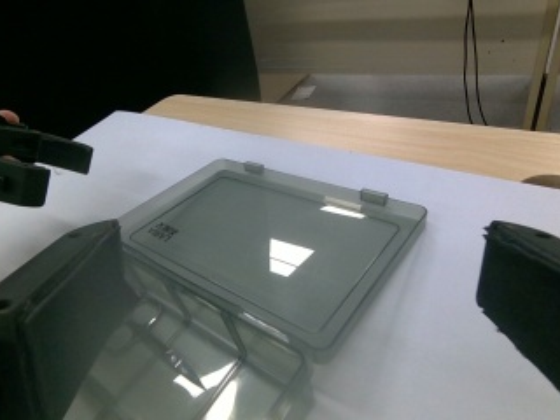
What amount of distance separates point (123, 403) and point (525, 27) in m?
1.40

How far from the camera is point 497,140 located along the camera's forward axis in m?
0.34

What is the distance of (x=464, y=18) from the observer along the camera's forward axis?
119.4 cm

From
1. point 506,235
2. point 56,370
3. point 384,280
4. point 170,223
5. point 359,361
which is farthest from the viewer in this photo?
point 170,223

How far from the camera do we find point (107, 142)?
0.48 m

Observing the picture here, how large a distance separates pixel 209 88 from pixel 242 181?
0.93m

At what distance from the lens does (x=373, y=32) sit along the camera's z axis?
1355 mm

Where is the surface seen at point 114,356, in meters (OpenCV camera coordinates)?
(-0.103, 0.091, 0.232)

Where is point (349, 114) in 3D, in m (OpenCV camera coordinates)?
(0.079, -0.110, 0.441)

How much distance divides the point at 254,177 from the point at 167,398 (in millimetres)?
196

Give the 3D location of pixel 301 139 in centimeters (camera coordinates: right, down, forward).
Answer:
(2.4, -7.9, 42.3)

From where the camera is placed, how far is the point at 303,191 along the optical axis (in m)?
0.31

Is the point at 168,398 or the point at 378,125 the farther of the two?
the point at 378,125

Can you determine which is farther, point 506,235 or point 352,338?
point 352,338

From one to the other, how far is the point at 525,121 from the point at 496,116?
9.4 cm

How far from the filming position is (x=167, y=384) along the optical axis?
211 millimetres

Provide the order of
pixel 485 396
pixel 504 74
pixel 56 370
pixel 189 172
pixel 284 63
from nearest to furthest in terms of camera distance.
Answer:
1. pixel 56 370
2. pixel 485 396
3. pixel 189 172
4. pixel 504 74
5. pixel 284 63

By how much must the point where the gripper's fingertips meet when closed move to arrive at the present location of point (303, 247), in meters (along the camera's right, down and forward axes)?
(0.011, 0.020, 0.155)

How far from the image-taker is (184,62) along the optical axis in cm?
108.6

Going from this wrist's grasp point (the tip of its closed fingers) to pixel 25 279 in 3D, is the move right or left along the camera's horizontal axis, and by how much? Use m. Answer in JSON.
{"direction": "left", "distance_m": 0.048}

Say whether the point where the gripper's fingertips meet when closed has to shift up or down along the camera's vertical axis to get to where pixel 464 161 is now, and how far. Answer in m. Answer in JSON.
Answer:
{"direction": "up", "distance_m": 0.048}

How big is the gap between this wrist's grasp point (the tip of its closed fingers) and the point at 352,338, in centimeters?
12.1

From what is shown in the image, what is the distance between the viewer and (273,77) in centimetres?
188.8

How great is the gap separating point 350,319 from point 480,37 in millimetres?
1310

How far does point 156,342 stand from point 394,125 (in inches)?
12.28

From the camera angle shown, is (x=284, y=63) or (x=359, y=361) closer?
(x=359, y=361)

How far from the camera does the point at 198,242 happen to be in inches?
11.65
